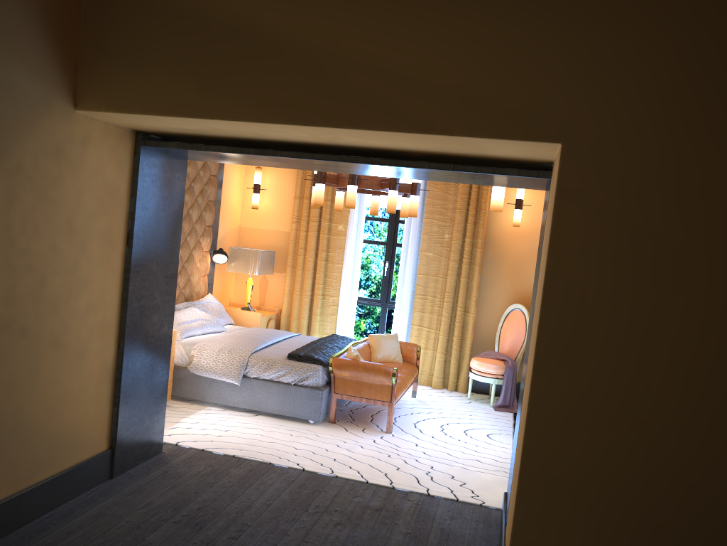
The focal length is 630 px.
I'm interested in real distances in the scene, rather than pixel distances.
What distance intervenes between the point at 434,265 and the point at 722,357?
16.4ft

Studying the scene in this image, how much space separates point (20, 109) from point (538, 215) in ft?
19.0

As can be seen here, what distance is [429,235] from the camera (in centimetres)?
758

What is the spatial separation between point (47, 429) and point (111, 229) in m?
1.18

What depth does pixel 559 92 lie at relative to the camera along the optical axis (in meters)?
2.77

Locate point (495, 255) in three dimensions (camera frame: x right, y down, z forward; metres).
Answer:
(1.59, -0.37, 7.56)

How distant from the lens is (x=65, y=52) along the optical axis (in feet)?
10.5

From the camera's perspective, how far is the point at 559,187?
2.79 metres

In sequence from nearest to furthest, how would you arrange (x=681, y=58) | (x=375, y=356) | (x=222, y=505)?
(x=681, y=58)
(x=222, y=505)
(x=375, y=356)

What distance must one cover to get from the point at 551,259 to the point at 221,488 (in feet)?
8.49

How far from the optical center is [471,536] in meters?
3.77

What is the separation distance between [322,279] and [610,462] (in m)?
5.39

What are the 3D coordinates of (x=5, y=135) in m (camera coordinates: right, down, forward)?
(-1.65, -0.70, 2.91)

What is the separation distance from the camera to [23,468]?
3287mm

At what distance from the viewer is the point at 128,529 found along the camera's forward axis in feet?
11.2

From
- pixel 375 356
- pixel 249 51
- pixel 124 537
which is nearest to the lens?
pixel 249 51

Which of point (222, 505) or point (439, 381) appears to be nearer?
point (222, 505)

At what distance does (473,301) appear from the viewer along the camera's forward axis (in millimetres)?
7448

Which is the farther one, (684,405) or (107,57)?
(107,57)

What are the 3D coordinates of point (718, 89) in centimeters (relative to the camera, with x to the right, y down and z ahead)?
(148, -82, 262)

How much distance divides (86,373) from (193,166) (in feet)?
11.7

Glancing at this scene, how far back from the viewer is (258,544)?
134 inches
